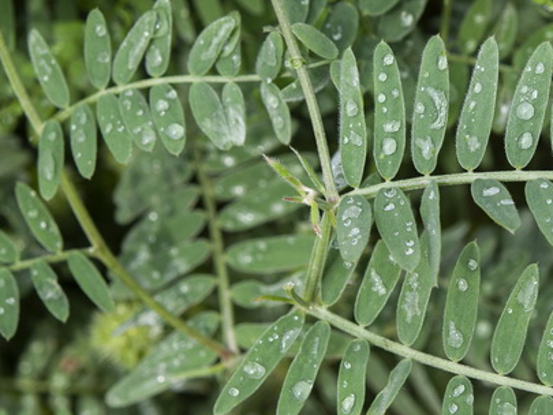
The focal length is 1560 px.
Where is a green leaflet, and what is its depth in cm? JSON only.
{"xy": [387, 113], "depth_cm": 23.2}
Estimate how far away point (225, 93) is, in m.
0.25
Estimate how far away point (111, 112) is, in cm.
25.2
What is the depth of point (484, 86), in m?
0.23
